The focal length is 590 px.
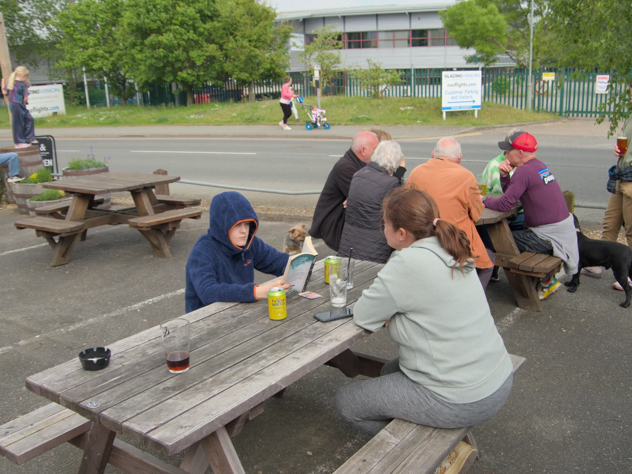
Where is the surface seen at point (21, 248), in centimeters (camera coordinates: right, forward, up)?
(-382, 775, -15)

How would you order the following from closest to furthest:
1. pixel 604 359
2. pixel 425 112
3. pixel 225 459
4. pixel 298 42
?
pixel 225 459
pixel 604 359
pixel 425 112
pixel 298 42

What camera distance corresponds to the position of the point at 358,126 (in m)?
23.0

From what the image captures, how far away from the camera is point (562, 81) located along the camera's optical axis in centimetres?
903

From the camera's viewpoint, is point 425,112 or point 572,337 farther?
point 425,112

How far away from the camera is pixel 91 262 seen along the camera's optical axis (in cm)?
707

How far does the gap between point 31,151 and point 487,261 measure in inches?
340

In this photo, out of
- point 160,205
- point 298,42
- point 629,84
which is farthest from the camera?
point 298,42

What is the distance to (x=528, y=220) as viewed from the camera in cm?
546

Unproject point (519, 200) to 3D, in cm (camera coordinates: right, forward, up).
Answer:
(187, 535, 34)

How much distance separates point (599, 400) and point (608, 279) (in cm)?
267

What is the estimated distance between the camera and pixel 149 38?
106ft

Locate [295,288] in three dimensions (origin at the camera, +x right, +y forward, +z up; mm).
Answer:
(-120, 3482, -306)

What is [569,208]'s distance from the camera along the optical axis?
245 inches

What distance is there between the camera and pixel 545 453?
3.31 meters

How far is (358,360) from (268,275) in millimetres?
2706

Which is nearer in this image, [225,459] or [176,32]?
[225,459]

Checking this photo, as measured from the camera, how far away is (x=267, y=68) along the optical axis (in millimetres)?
33976

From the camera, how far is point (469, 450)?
9.79 ft

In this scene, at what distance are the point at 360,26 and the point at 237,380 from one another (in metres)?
52.2

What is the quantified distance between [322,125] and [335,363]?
19260mm

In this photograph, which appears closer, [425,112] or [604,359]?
[604,359]

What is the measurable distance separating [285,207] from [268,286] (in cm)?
618
